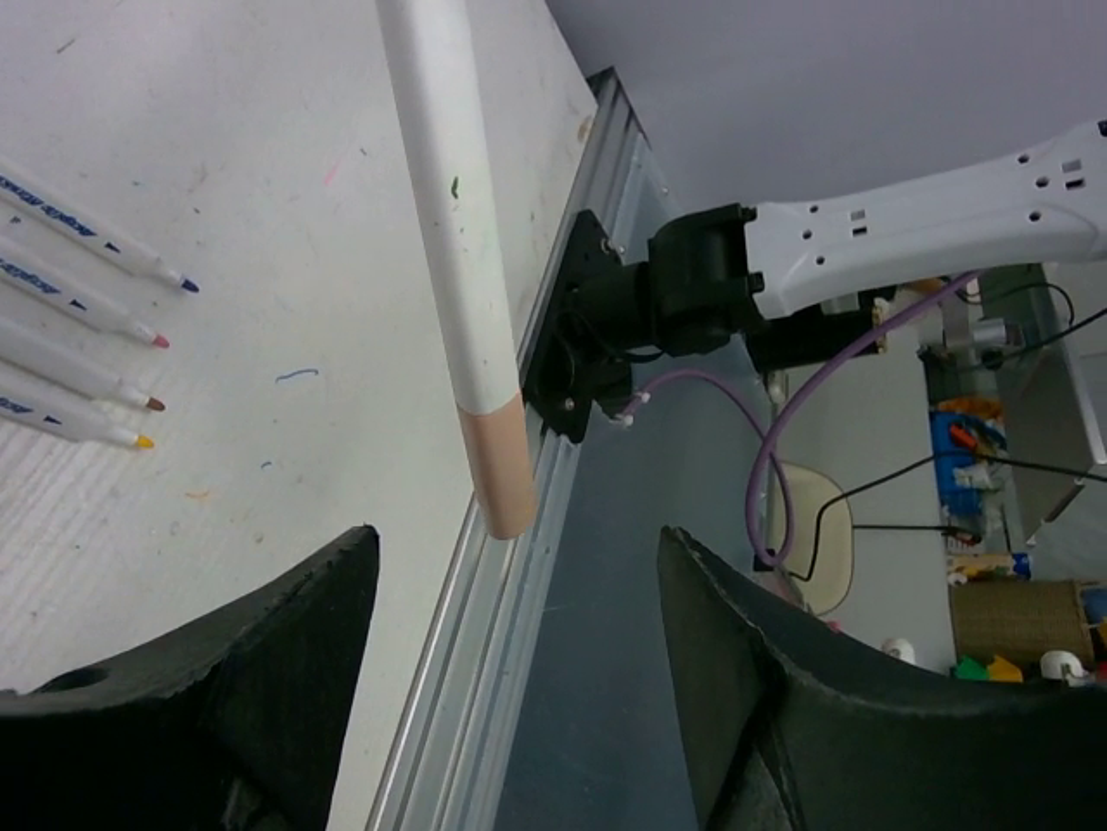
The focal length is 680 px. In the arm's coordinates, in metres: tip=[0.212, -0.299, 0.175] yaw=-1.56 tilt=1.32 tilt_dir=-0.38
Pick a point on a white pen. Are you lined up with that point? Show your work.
White pen: at (94, 303)
Going straight down, the gripper lands at: (138, 559)
Offset right in the image ≈ -0.034 m
Offset up in the image ≈ 0.083 m
Image right, in the arm's axes = (cos(yaw), sin(yaw)) = (cos(-1.56), sin(-1.56)) = (0.011, -1.000)
Image up, in the arm's axes = (-sin(yaw), cos(yaw)) = (1.000, 0.011)
Move = offset right × image right + offset up × image up = -0.034 × (0.011, -1.000) + 0.083 × (1.000, 0.011) = (0.083, 0.035) m
New position = tip + move = (0.212, -0.299) + (0.083, 0.035) = (0.295, -0.264) m
Length of the move = √(0.083² + 0.035²) = 0.090 m
Lined up (within 0.02 m)? 0.090 ≥ 0.02, so no
